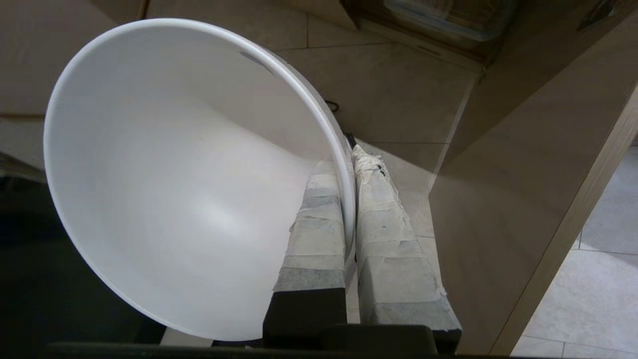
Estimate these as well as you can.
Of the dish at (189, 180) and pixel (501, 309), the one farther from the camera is pixel (501, 309).
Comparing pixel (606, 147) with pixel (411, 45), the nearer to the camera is pixel (606, 147).
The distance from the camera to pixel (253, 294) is 14.3 centimeters.
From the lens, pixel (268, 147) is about 15.2 centimeters away.
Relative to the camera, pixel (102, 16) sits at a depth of 123.2 centimeters.
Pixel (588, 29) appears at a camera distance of 33.1 centimeters.
